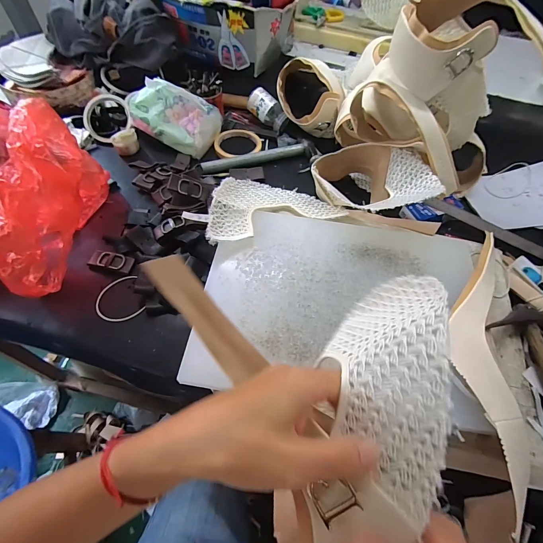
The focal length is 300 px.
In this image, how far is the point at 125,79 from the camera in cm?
63.2

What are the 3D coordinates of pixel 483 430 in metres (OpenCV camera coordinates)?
(0.216, 0.162, 0.305)

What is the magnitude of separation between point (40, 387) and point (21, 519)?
1.00 m

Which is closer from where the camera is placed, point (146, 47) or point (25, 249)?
point (25, 249)

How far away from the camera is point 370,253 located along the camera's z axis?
0.42m

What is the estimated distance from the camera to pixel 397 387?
0.18 m

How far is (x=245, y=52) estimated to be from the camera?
1.931 feet

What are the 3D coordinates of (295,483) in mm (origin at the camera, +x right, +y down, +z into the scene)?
(12, 109, 154)

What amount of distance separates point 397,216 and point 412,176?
82 millimetres

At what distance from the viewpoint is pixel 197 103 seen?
53.8 cm

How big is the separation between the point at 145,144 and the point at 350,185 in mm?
411

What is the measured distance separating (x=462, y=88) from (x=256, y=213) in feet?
1.14

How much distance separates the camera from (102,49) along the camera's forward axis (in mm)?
628

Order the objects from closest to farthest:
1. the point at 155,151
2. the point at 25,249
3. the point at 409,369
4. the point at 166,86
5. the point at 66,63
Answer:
the point at 409,369, the point at 25,249, the point at 166,86, the point at 155,151, the point at 66,63

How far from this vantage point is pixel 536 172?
0.58 meters

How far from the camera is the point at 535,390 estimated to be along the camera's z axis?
36.0cm

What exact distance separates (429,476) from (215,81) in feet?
2.16

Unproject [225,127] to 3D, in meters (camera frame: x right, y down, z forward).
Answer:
(-0.097, -0.306, 0.638)

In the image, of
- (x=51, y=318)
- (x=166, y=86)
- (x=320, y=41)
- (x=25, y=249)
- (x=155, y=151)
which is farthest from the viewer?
(x=320, y=41)

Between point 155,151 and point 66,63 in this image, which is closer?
point 155,151

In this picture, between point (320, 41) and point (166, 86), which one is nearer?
point (166, 86)

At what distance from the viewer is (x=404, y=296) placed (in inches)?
10.06

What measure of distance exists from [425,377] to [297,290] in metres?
0.22
